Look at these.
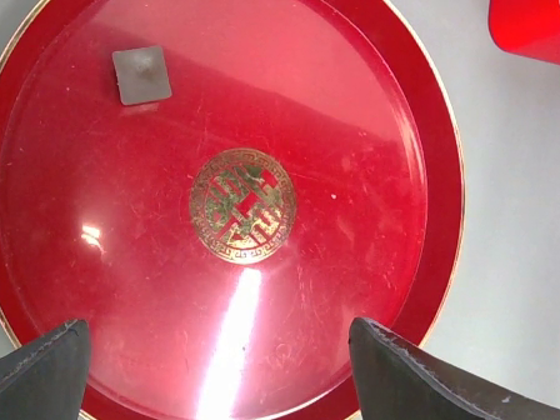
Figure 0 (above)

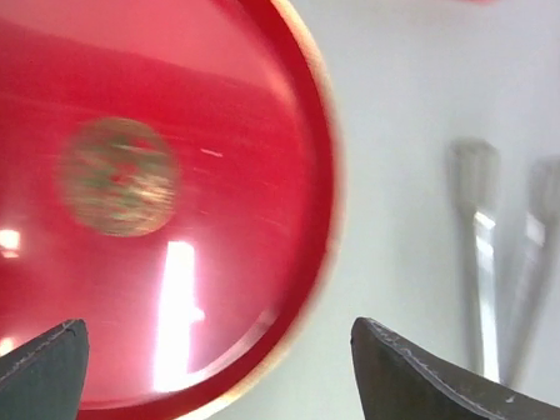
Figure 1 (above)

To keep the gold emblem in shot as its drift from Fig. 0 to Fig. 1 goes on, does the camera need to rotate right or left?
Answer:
Left
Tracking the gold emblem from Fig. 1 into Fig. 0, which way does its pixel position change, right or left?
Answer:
Right
